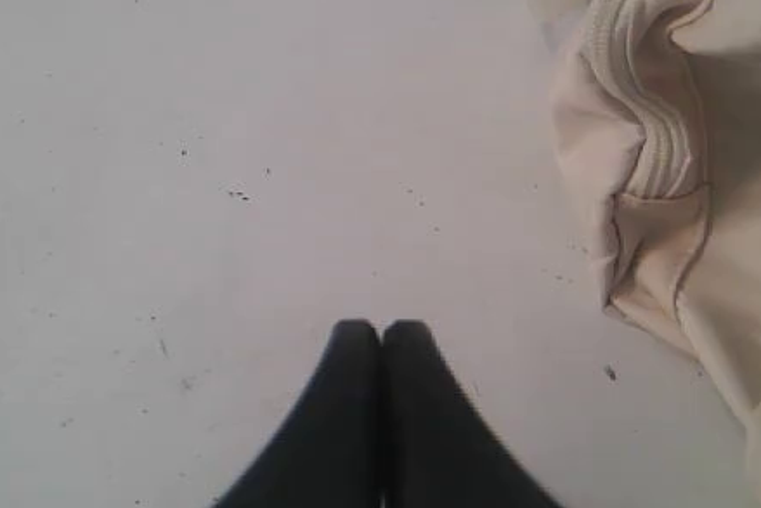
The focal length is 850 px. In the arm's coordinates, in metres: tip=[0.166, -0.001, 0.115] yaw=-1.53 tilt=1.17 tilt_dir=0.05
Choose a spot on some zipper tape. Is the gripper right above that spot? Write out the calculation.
Zipper tape: at (609, 39)
Where the gripper would land: below the image
Offset right in the image ≈ 0.062 m
Offset up in the image ≈ 0.122 m
Image right, in the arm's axes = (cos(yaw), sin(yaw)) = (cos(-1.53), sin(-1.53)) = (0.041, -0.999)
Image up, in the arm's axes = (-sin(yaw), cos(yaw)) = (0.999, 0.041)
Move = offset right × image right + offset up × image up = 0.062 × (0.041, -0.999) + 0.122 × (0.999, 0.041) = (0.124, -0.057) m
Target = tip + move = (0.166, -0.001) + (0.124, -0.057) = (0.290, -0.058) m
Length of the move = √(0.124² + (-0.057)²) = 0.136 m
Lined up (within 0.02 m)? 0.136 ≥ 0.02, so no
